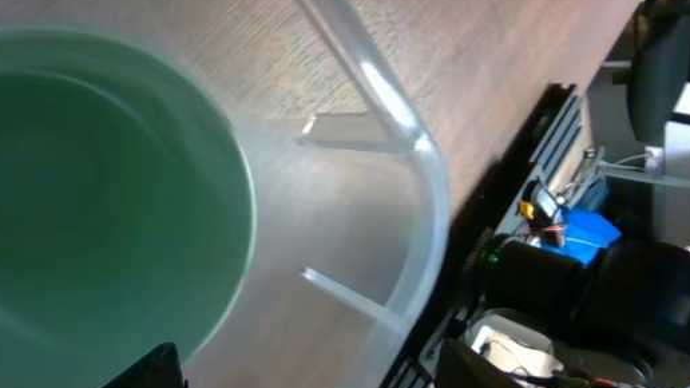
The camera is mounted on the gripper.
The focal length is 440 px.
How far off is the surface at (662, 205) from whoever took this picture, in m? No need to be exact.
about 2.92 m
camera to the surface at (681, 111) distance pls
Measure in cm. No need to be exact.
about 250 cm
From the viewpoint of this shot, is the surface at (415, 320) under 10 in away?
no
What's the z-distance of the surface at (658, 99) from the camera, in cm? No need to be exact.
about 221 cm
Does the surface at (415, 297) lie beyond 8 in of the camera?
yes
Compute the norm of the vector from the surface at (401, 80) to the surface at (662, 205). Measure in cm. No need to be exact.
about 331 cm
